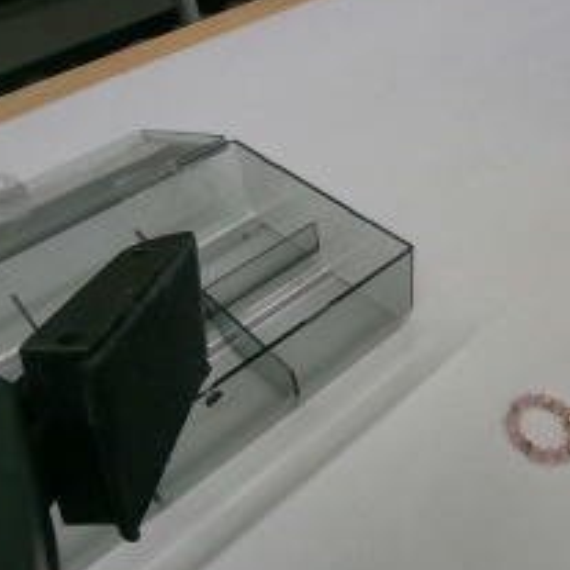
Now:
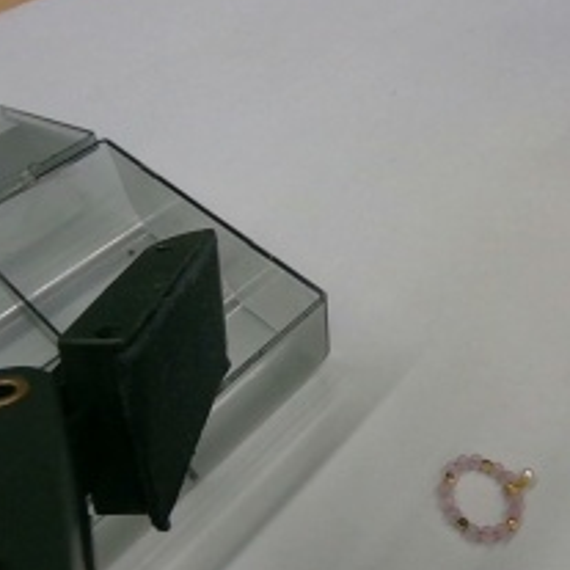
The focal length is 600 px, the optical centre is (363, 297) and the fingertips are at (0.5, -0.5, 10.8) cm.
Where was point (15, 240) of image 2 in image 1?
[161, 216]
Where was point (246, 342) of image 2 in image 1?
[324, 300]
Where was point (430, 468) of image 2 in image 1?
[499, 402]
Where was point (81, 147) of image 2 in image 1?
[213, 146]
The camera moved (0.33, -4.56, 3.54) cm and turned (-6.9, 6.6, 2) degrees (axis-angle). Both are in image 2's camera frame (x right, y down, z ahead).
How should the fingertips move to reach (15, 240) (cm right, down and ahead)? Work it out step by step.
Same point in image 1: (161, 216)
Lens distortion: small
Without the rotation = (161, 216) rotated by (6.9, -6.6, -2) degrees = (70, 144)
Shift in y = 144 - 240 = -96 px
Pixels from centre = 144 - 297 = -153 px
Depth = (focal length * move down - pixels from centre * move ahead) / shift = (600 * (-4.56) - (-153) * 3.54) / (-96) = (-2736 - (-541.62)) / (-96) = -2194.38 / (-96) = 22.9 cm
Right of the camera = (x - centre x) * depth / focal length = (15 - 363) * 22.9 / 600 = -13.3 cm
Down from the camera = (y - centre y) * depth / focal length = (240 - 297) * 22.9 / 600 = -2.2 cm
Offset = (right, down, depth) - fingertips = (-13.3, -2.2, 22.9) - (0.5, -0.5, 10.8) = (-13.8, -1.7, 12.1) cm
Between the fingers? no
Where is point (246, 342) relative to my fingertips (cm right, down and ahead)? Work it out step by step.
Same point in image 1: (324, 300)
Lens distortion: small
Without the rotation = (324, 300) rotated by (6.9, -6.6, -2) degrees = (252, 230)
Shift in y = 230 - 342 = -112 px
Pixels from centre = 230 - 297 = -67 px
Depth = (focal length * move down - pixels from centre * move ahead) / shift = (600 * (-4.56) - (-67) * 3.54) / (-112) = (-2736 - (-237.18)) / (-112) = -2498.82 / (-112) = 22.3 cm
Right of the camera = (x - centre x) * depth / focal length = (246 - 363) * 22.3 / 600 = -4.3 cm
Down from the camera = (y - centre y) * depth / focal length = (342 - 297) * 22.3 / 600 = 1.7 cm
Offset = (right, down, depth) - fingertips = (-4.3, 1.7, 22.3) - (0.5, -0.5, 10.8) = (-4.8, 2.2, 11.5) cm
Between the fingers? no
